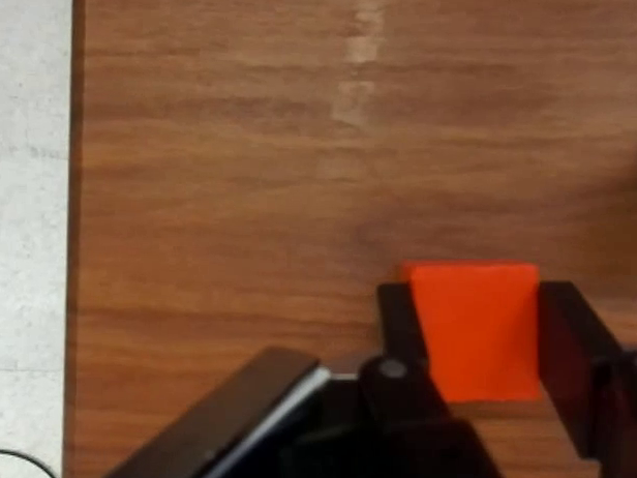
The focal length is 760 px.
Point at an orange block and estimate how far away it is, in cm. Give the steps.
Location: (475, 295)
Edge pixels: (470, 262), (471, 401)
Apparent size = √((471 - 470)² + (401 - 262)²) = 139 px
Actual size ≈ 3.0 cm
Distance from the camera = focal length · actual size / apparent size = 760 · 3.0 / 139 = 16.4 cm
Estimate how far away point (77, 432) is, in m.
0.20
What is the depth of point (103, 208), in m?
0.20
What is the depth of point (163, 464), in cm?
10.1
